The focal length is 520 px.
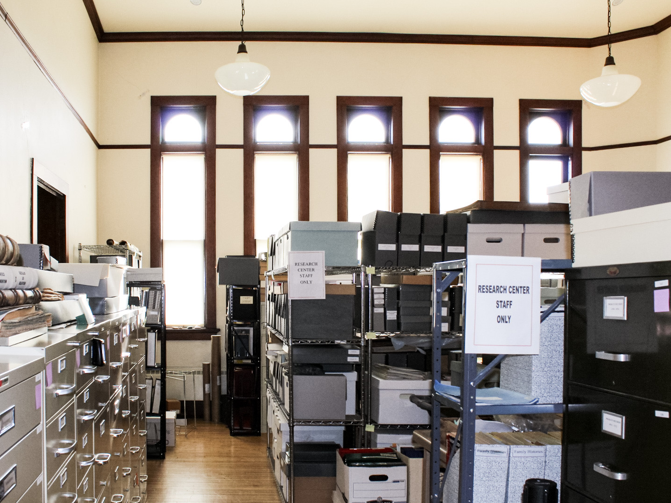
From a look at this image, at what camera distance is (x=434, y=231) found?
11.8 ft

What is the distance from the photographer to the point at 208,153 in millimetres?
5990

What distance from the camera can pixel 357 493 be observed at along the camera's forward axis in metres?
2.87

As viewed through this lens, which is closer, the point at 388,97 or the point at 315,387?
the point at 315,387

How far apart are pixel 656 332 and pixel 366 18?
528cm

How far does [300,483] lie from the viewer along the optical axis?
3.31 meters

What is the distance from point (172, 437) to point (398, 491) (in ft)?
8.68

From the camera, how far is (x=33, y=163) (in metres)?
3.64

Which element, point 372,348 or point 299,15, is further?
point 299,15

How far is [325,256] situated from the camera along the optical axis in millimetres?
3340

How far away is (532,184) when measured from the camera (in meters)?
6.42

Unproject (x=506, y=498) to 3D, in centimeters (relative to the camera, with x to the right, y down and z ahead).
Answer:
(62, 90, 192)

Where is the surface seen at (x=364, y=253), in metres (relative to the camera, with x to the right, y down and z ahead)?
(0.20, 0.02, 3.62)

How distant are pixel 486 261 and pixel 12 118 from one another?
3.14m

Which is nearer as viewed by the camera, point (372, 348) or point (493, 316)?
point (493, 316)

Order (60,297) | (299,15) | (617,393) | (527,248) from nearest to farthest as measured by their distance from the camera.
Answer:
(617,393)
(60,297)
(527,248)
(299,15)

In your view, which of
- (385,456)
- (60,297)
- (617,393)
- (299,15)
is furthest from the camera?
(299,15)

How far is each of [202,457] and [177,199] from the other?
9.63 ft

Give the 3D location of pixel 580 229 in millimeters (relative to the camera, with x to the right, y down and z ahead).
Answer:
(849, -75, 1841)

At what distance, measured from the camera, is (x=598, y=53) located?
6396 mm

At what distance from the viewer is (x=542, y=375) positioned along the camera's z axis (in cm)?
190

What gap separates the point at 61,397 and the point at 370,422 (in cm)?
222

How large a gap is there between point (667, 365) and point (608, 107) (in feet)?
19.2
